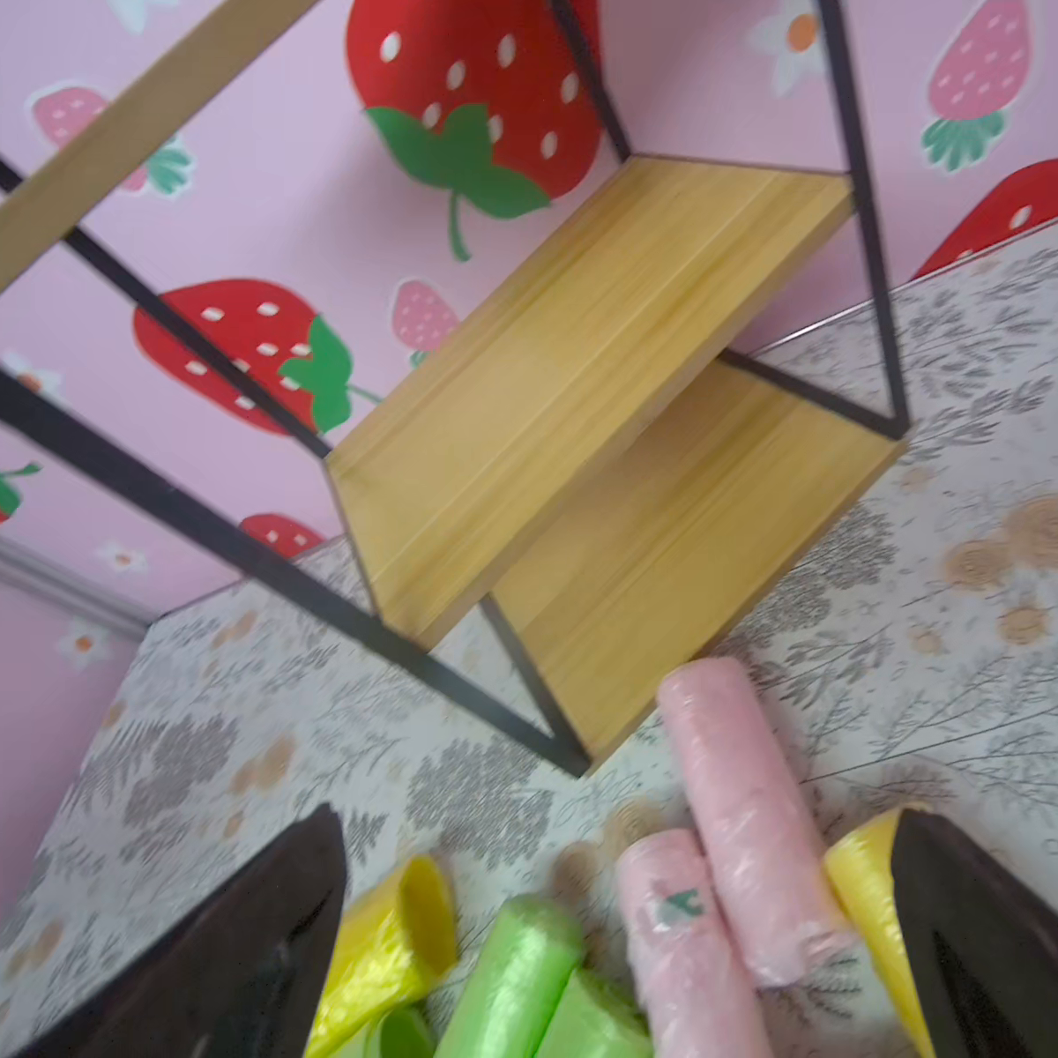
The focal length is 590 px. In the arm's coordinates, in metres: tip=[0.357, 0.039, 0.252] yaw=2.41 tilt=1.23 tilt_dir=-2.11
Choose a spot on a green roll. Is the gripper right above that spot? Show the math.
Green roll: at (532, 949)
Going straight down, the gripper lands at: (889, 996)
Error right in the image ≈ -0.163 m
Error up in the image ≈ 0.020 m
Image right, in the arm's axes = (cos(yaw), sin(yaw)) = (cos(2.41), sin(2.41)) = (-0.744, 0.668)
Image up, in the arm's axes = (-sin(yaw), cos(yaw)) = (-0.668, -0.744)
Move = error right × image right + error up × image up = -0.163 × (-0.744, 0.668) + 0.020 × (-0.668, -0.744) = (0.108, -0.124) m
New position = tip + move = (0.357, 0.039) + (0.108, -0.124) = (0.465, -0.085) m
Length of the move = √(0.108² + (-0.124)²) = 0.164 m
Lined up (within 0.02 m)? 0.164 ≥ 0.02, so no
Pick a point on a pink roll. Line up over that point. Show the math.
Pink roll: at (756, 824)
Going straight down, the gripper lands at: (889, 996)
Error right in the image ≈ -0.034 m
Error up in the image ≈ 0.056 m
Image right, in the arm's axes = (cos(yaw), sin(yaw)) = (cos(2.41), sin(2.41)) = (-0.744, 0.668)
Image up, in the arm's axes = (-sin(yaw), cos(yaw)) = (-0.668, -0.744)
Move = error right × image right + error up × image up = -0.034 × (-0.744, 0.668) + 0.056 × (-0.668, -0.744) = (-0.012, -0.064) m
New position = tip + move = (0.357, 0.039) + (-0.012, -0.064) = (0.345, -0.025) m
Length of the move = √((-0.012)² + (-0.064)²) = 0.065 m
Already lined up (within 0.02 m)? 0.065 ≥ 0.02, so no
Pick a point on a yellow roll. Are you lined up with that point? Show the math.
Yellow roll: at (397, 938)
Going straight down, the gripper lands at: (889, 996)
Error right in the image ≈ -0.253 m
Error up in the image ≈ 0.030 m
Image right, in the arm's axes = (cos(yaw), sin(yaw)) = (cos(2.41), sin(2.41)) = (-0.744, 0.668)
Image up, in the arm's axes = (-sin(yaw), cos(yaw)) = (-0.668, -0.744)
Move = error right × image right + error up × image up = -0.253 × (-0.744, 0.668) + 0.030 × (-0.668, -0.744) = (0.168, -0.191) m
New position = tip + move = (0.357, 0.039) + (0.168, -0.191) = (0.525, -0.152) m
Length of the move = √(0.168² + (-0.191)²) = 0.254 m
Lined up (within 0.02 m)? 0.254 ≥ 0.02, so no
